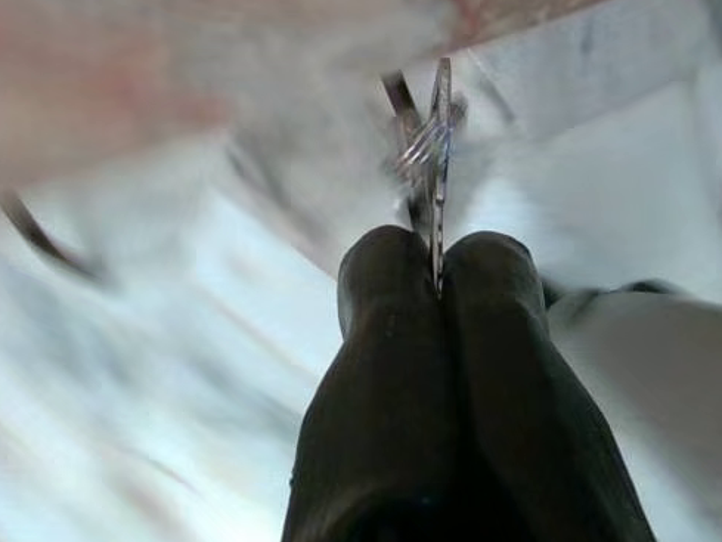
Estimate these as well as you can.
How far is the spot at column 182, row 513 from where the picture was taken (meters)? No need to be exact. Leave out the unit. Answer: 0.85
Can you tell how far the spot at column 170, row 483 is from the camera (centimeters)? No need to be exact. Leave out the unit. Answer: 85
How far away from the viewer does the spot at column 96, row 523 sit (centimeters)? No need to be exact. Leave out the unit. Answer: 88
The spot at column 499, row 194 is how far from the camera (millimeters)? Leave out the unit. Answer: 708
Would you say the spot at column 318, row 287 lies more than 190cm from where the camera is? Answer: no
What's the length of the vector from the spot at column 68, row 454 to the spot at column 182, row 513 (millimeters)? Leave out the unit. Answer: 192
